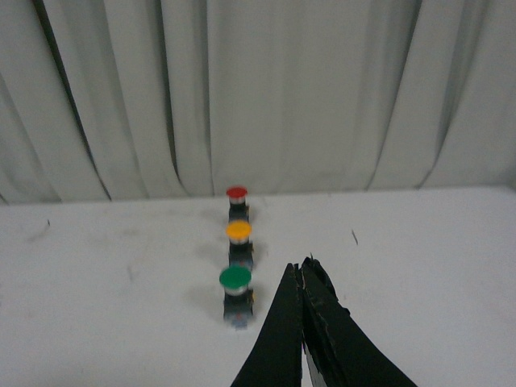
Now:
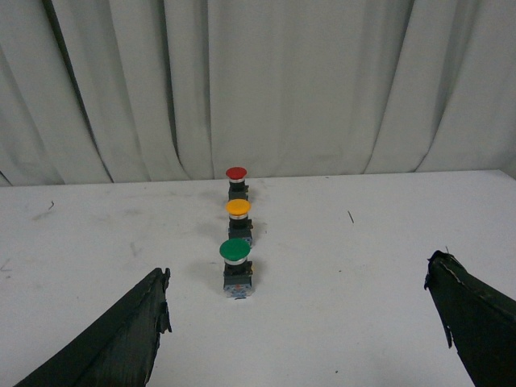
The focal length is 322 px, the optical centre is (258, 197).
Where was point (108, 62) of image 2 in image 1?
[105, 80]
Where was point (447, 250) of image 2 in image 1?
[455, 272]
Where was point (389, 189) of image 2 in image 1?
[393, 207]
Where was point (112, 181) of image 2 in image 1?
[110, 199]
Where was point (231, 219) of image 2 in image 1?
[232, 244]
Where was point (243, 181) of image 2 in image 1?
[243, 202]
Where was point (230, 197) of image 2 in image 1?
[231, 219]
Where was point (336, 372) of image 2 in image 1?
out of view
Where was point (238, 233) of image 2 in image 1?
[238, 257]
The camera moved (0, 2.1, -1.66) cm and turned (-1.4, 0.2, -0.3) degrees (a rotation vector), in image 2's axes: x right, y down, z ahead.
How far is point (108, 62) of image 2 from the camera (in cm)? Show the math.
In image 1: (105, 80)
Lens distortion: small
Without the rotation = (105, 80) rotated by (1.4, -0.2, 0.3) degrees = (103, 70)
Disparity in y = 70 - 62 = 8 px, too small to triangulate
Depth by eye: about 56.0 cm
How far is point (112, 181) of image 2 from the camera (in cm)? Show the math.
In image 1: (110, 199)
Lens distortion: small
Without the rotation = (110, 199) rotated by (1.4, -0.2, 0.3) degrees = (109, 190)
Disparity in y = 190 - 181 = 9 px, too small to triangulate
Depth by eye: about 71.7 cm
